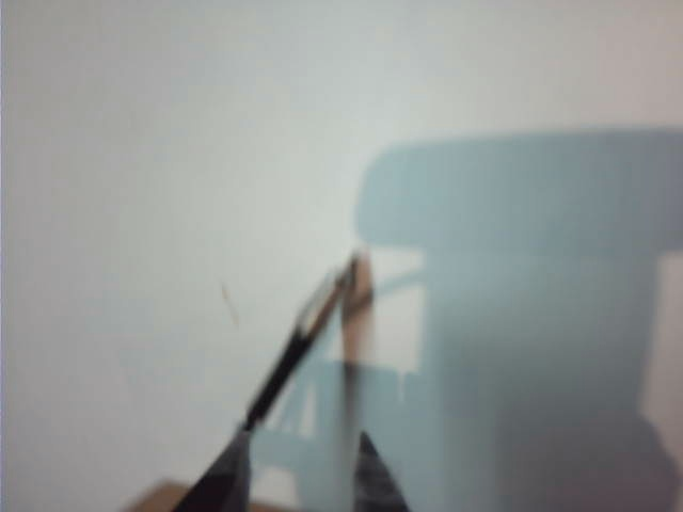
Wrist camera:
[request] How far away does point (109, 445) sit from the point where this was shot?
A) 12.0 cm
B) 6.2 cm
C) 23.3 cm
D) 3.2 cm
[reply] C)
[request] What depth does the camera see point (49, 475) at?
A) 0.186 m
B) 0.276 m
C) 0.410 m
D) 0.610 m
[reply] B)
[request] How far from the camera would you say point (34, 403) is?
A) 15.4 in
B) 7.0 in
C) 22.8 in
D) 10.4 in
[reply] D)
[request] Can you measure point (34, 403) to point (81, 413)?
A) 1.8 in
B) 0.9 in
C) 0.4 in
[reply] A)
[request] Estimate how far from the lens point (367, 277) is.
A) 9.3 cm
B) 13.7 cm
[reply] B)
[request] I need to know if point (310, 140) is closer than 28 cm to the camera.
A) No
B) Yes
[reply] B)
